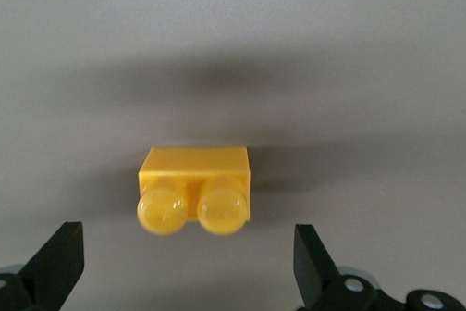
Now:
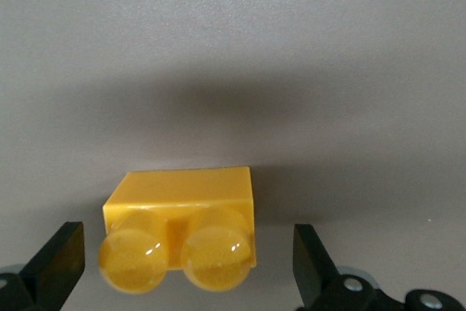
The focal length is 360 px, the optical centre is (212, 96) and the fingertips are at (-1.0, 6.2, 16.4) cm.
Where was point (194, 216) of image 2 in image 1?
[206, 181]
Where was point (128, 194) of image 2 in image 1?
[155, 164]
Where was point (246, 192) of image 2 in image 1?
[244, 166]
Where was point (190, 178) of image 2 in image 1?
[200, 153]
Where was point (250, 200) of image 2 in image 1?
[247, 172]
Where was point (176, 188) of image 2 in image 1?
[191, 160]
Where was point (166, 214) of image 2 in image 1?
[185, 179]
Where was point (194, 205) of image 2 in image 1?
[206, 174]
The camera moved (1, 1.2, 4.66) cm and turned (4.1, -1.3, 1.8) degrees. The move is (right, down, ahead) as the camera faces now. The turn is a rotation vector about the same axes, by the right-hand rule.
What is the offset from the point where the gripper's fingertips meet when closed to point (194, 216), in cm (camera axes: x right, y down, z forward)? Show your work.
Same point in image 1: (206, 181)
Lens distortion: small
With the camera's turn undone = (206, 181) rotated by (-4.1, 1.3, -1.8) degrees = (217, 209)
Shift in x = 217 - 194 = 23 px
Pixels from centre = 217 - 212 = 5 px
Depth = (focal length * move right - pixels from centre * move ahead) / shift = (360 * 1 - 5 * 4.66) / 23 = (360 - 23.3) / 23 = 336.7 / 23 = 14.6 cm
Right of the camera = (x - centre x) * depth / focal length = (194 - 212) * 14.6 / 360 = -0.7 cm
Down from the camera = (y - centre y) * depth / focal length = (216 - 96) * 14.6 / 360 = 4.9 cm
From the fingertips = (right, down, depth) - fingertips = (-0.7, 4.9, 14.6) - (-1.0, 6.2, 16.4) = (0.3, -1.3, -1.8) cm
Would closing now pinch that exact spot? maybe
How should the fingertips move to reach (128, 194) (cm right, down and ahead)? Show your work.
Same point in image 1: (155, 164)
Lens distortion: small
With the camera's turn undone = (155, 164) rotated by (-4.1, 1.3, -1.8) degrees = (165, 192)
Shift in x = 165 - 128 = 37 px
Pixels from centre = 165 - 212 = -47 px
Depth = (focal length * move right - pixels from centre * move ahead) / shift = (360 * 1 - (-47) * 4.66) / 37 = (360 - (-219.02)) / 37 = 579.02 / 37 = 15.6 cm
Right of the camera = (x - centre x) * depth / focal length = (128 - 212) * 15.6 / 360 = -3.6 cm
Down from the camera = (y - centre y) * depth / focal length = (194 - 96) * 15.6 / 360 = 4.2 cm
From the fingertips = (right, down, depth) - fingertips = (-3.6, 4.2, 15.6) - (-1.0, 6.2, 16.4) = (-2.6, -2.0, -0.8) cm
Would closing now pinch that exact spot? no
